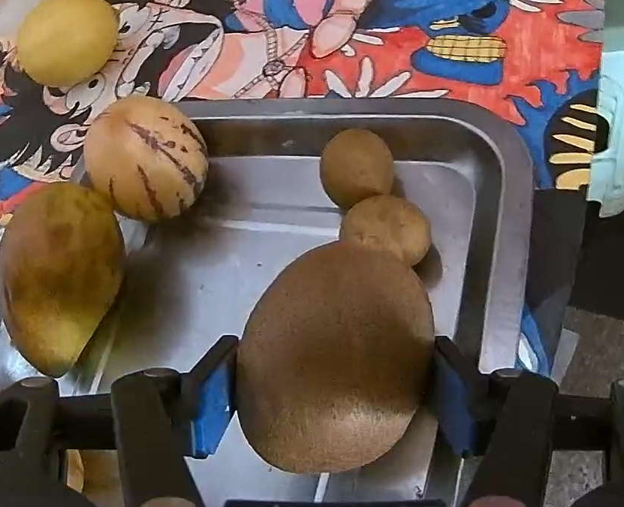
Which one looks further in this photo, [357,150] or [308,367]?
[357,150]

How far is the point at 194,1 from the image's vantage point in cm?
30.9

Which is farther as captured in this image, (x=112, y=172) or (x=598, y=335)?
(x=598, y=335)

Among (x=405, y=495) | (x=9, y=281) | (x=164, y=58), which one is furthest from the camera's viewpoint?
(x=164, y=58)

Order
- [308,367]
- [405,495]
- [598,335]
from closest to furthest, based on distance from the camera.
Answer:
[308,367] → [405,495] → [598,335]

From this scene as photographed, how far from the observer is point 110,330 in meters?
0.216

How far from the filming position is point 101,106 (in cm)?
28.7

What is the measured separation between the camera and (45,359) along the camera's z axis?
196 mm

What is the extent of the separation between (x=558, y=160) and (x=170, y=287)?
0.156 m

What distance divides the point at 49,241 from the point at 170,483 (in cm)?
14.6

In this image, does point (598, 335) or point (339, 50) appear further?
point (598, 335)

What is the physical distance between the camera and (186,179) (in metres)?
0.213

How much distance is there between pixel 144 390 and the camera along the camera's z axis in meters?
0.091

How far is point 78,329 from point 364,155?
0.123 m

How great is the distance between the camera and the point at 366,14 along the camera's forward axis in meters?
0.257

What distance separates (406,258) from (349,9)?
6.06 inches

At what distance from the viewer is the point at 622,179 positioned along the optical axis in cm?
73.9

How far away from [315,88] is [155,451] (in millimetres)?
199

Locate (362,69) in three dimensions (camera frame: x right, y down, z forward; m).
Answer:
(0.022, -0.082, 0.240)

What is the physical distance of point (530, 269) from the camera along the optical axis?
0.575 feet

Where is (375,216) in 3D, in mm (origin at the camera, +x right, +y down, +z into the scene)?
(20, -12, 177)

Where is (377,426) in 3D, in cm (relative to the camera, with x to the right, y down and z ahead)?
(1.4, 3.7, 11.5)

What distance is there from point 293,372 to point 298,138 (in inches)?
5.06
